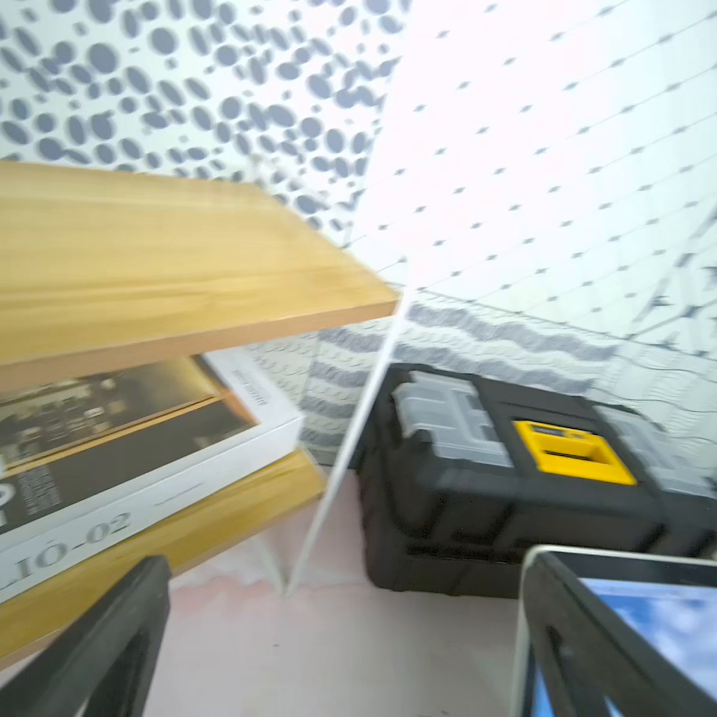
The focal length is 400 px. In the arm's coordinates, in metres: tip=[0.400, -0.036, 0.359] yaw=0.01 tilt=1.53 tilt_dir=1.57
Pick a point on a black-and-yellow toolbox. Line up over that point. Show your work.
Black-and-yellow toolbox: at (492, 466)
Where the gripper would land: (338, 603)
Offset right in the image ≈ 0.183 m
Offset up in the image ≈ 0.229 m
Image right, in the arm's axes = (cos(yaw), sin(yaw)) = (cos(0.01), sin(0.01)) = (1.000, 0.010)
Image up, in the arm's axes = (-sin(yaw), cos(yaw)) = (-0.010, 1.000)
Move = offset right * image right + offset up * image up = 0.183 * (1.000, 0.010) + 0.229 * (-0.010, 1.000) = (0.181, 0.231) m
Target = tip + move = (0.400, -0.036) + (0.181, 0.231) = (0.581, 0.195) m
Distance to move = sqrt(0.181^2 + 0.231^2) = 0.293 m
Lined up already (within 0.02 m)? 0.293 >= 0.02, so no
